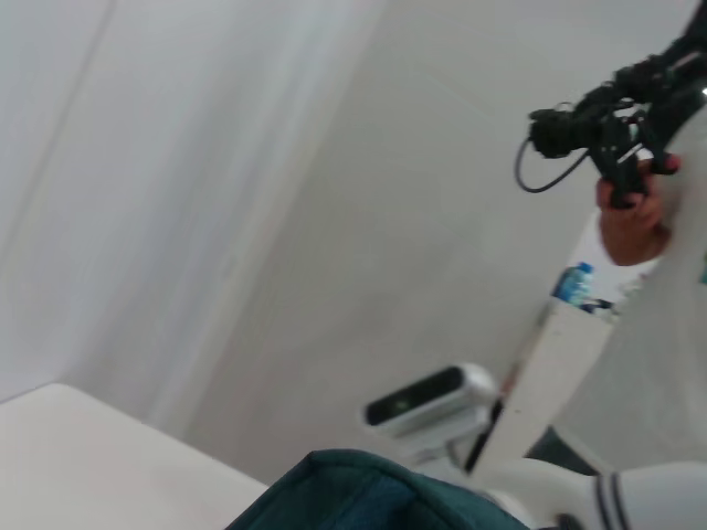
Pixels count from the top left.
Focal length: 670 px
<question>Which one is more distant from the lens: the spot at x=81, y=62 or the spot at x=246, y=290?</question>
<answer>The spot at x=246, y=290.</answer>
<question>How far are the spot at x=81, y=62 and the spot at x=467, y=336 from each other?</question>
<answer>1.35 m.</answer>
<question>distance from the spot at x=246, y=290 to the spot at x=299, y=163?</question>
<answer>0.33 m.</answer>
